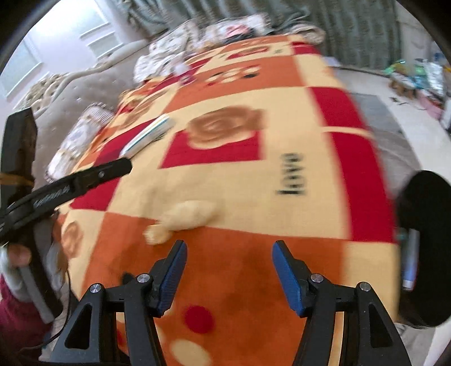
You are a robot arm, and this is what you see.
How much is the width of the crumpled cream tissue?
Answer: 3 centimetres
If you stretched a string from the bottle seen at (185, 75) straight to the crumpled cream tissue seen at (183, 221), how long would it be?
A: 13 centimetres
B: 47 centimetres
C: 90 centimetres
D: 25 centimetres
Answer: B
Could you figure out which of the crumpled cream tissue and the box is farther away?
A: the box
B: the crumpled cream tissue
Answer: A
